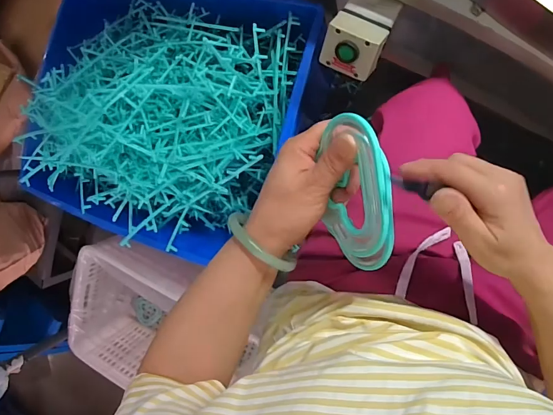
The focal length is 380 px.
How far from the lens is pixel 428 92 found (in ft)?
1.678

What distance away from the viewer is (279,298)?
0.449 meters

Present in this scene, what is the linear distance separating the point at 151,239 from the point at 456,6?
690 millimetres

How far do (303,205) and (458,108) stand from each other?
33.8 cm

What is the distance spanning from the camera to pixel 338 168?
29.5cm

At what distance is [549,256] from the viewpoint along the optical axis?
257 millimetres

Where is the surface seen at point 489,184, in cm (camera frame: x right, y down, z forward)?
(15.9, -1.7, 25.6)

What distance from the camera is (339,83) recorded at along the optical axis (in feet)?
3.241

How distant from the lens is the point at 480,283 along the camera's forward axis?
41.9cm

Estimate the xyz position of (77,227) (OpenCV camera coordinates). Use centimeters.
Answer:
(-101.5, 10.6, 175.8)

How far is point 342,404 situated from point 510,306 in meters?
0.279

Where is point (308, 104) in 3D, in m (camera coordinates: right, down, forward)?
(0.076, -0.253, 0.920)

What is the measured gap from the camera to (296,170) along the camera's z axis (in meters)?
0.317

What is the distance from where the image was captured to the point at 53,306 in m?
1.478

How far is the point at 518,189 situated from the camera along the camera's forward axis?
0.839ft
